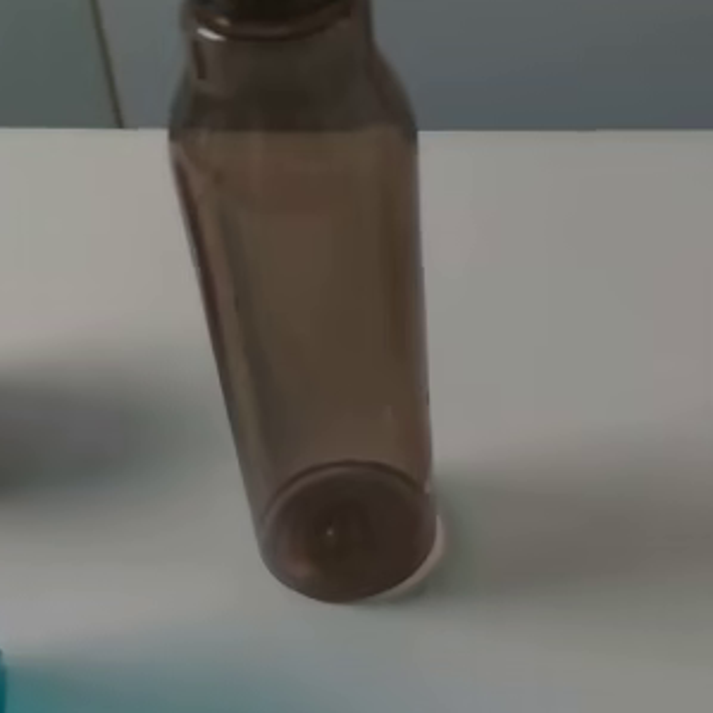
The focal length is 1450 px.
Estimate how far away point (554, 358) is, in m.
0.488
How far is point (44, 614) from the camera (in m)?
0.413
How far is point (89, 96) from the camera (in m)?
0.713
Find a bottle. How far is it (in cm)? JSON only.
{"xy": [292, 139], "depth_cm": 29.6}
